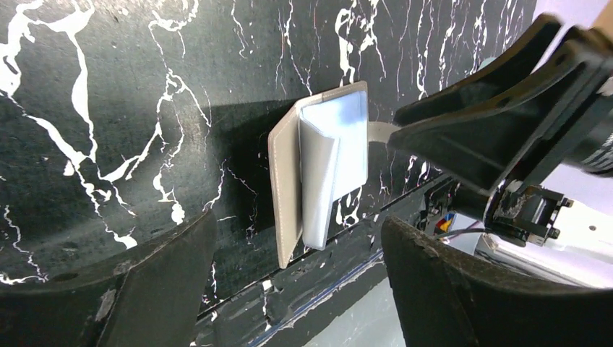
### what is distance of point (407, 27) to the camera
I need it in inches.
12.4

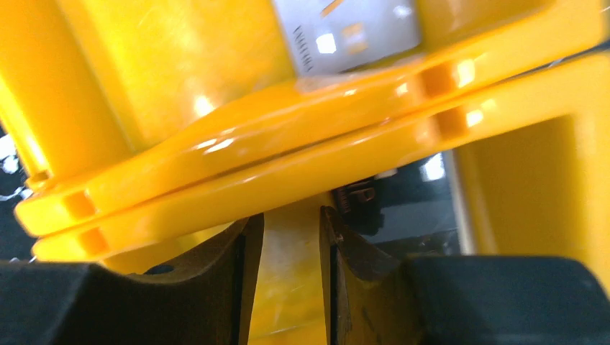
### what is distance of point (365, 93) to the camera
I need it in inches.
2.7

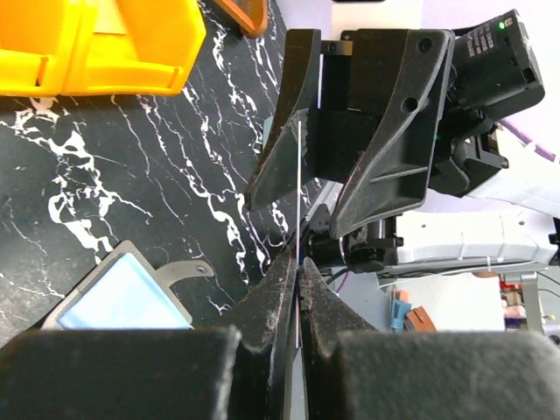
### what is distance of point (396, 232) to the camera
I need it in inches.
20.3

